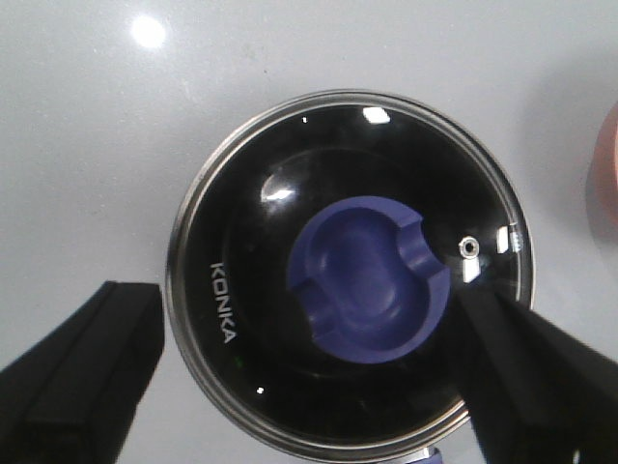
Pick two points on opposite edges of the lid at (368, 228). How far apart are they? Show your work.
Real size ≈ 17.1 cm
Edges: (255, 435), (434, 111)
Apparent size = √((434 - 255)² + (435 - 111)²) = 370 px
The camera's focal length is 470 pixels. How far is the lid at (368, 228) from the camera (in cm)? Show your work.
Distance from the camera = focal length × real size / apparent size = 470 × 17.1 / 370 = 21.7 cm
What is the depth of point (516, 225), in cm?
22.8
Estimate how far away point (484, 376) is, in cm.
8.7
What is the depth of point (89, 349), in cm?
8.3
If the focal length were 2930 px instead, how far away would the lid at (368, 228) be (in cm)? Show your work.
Distance from the camera = focal length × real size / apparent size = 2930 × 17.1 / 370 = 135.4 cm
